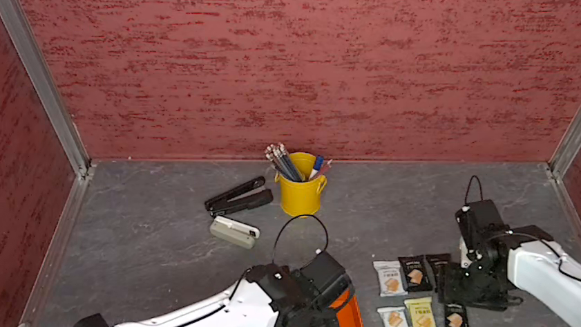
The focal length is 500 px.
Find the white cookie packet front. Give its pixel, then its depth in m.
(395, 325), 0.947 m
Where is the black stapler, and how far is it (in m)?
(254, 192), 1.142 m
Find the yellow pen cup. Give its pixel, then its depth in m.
(300, 196), 1.099 m
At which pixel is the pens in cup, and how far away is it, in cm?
(276, 153), 101.3 cm
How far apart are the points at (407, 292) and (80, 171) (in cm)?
85.6
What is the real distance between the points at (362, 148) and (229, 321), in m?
0.793
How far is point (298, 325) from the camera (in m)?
0.633
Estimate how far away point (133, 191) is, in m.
1.189
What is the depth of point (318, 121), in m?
1.175
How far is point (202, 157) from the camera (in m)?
1.271
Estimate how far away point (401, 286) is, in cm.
99.9
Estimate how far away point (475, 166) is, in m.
1.244
